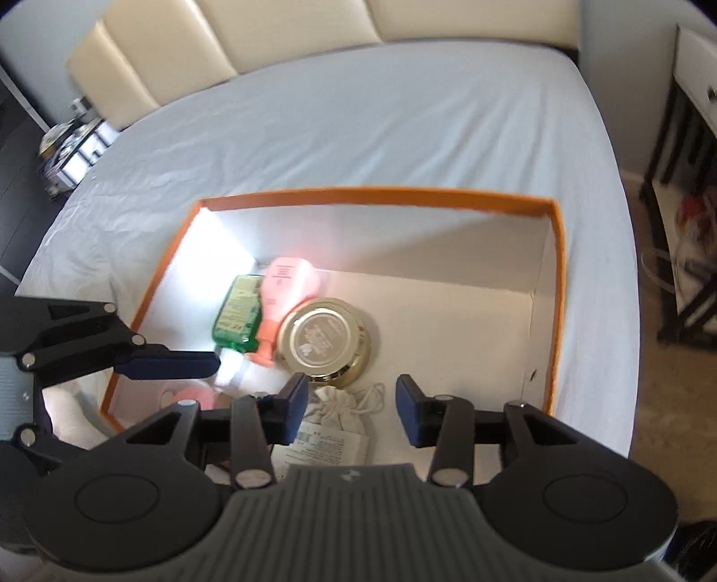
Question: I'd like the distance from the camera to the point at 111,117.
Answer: 106.7 centimetres

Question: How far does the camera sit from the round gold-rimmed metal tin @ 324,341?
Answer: 28.0 centimetres

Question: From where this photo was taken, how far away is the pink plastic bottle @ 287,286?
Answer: 30.7 centimetres

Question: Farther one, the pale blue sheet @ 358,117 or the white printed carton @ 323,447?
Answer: The pale blue sheet

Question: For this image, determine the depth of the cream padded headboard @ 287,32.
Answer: 62.0 centimetres

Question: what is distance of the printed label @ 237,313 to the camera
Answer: 32.4 centimetres

